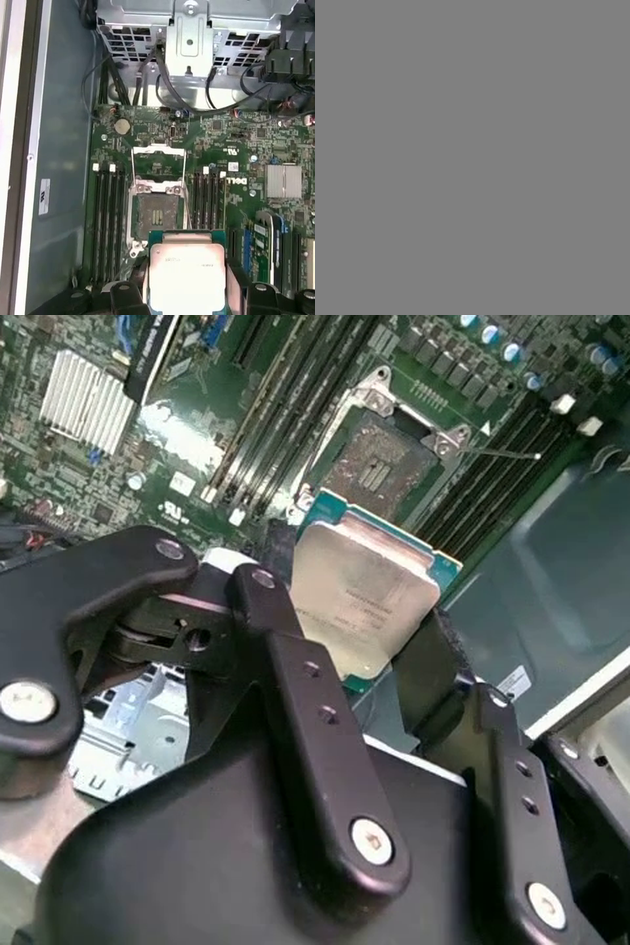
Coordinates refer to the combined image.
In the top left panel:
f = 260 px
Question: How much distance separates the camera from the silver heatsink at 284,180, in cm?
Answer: roughly 32.5 centimeters

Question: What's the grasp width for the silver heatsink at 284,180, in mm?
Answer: roughly 46 millimeters

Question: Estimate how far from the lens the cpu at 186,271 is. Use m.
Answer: roughly 0.145 meters

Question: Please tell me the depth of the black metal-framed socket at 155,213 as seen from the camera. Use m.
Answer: roughly 0.328 meters

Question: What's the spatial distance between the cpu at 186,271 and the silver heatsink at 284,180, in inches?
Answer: roughly 8.9 inches

